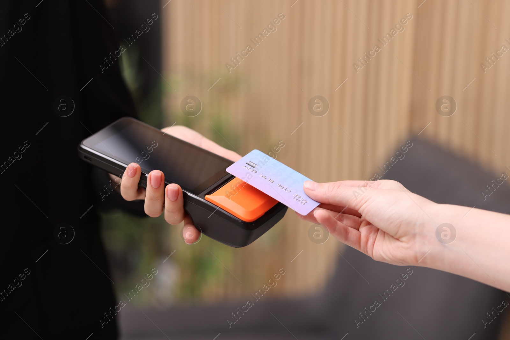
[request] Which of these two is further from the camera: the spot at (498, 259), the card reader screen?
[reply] The card reader screen
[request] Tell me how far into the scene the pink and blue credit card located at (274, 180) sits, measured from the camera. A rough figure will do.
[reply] ~43 cm
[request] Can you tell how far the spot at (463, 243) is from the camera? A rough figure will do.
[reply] ~39 cm
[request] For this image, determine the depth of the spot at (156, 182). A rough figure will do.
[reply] ~43 cm
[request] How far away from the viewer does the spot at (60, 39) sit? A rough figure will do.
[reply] ~47 cm
